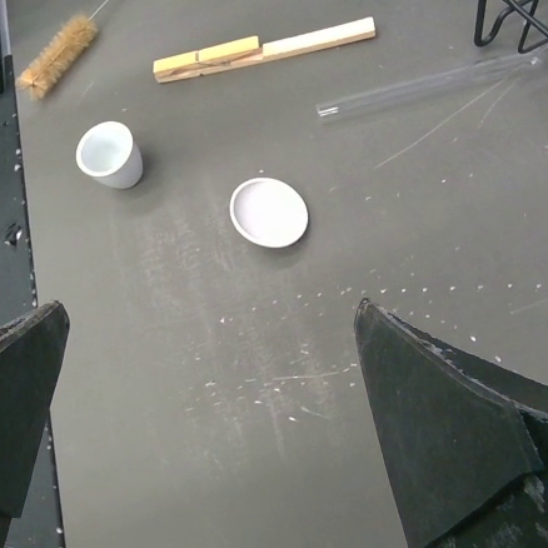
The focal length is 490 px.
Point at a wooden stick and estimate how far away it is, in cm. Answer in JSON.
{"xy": [182, 66], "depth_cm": 39.4}
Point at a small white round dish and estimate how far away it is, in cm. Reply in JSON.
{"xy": [268, 210], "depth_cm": 33.1}
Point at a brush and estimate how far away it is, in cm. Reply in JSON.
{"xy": [76, 35], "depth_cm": 44.7}
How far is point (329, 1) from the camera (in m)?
0.396
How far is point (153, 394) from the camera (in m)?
0.317
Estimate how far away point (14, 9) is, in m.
0.517
